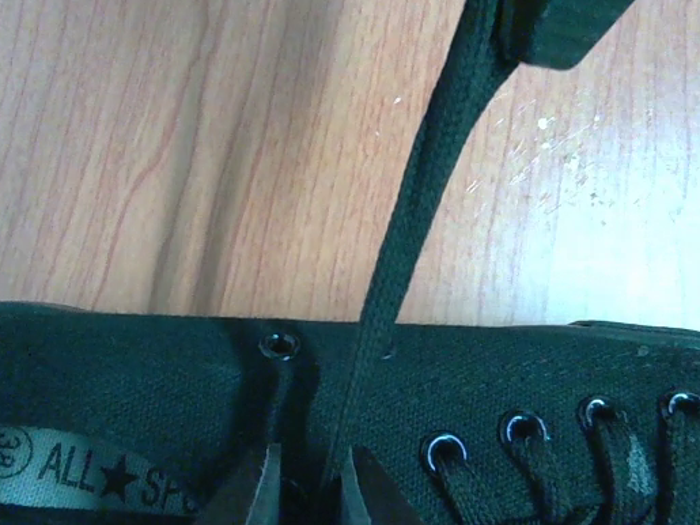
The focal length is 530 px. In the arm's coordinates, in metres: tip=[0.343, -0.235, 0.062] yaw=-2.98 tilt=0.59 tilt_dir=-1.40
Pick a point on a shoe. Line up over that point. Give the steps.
Shoe: pixel (56, 442)
Spot straight below the gripper: (310, 480)
Error right in the picture ≈ -0.047 m
Error up in the picture ≈ 0.006 m
Picture right, in the arm's axes = (cos(yaw), sin(yaw)) = (cos(-2.98), sin(-2.98)) = (-0.987, -0.161)
Picture up, in the arm's axes = (-sin(yaw), cos(yaw)) = (0.161, -0.987)
Move = error right × picture right + error up × picture up = -0.047 × (-0.987, -0.161) + 0.006 × (0.161, -0.987) = (0.047, 0.002) m
Target = tip + move = (0.343, -0.235) + (0.047, 0.002) = (0.390, -0.233) m
Length of the move = √(0.047² + 0.002²) = 0.047 m
Lined up before moving (within 0.02 m)? 0.047 ≥ 0.02, so no
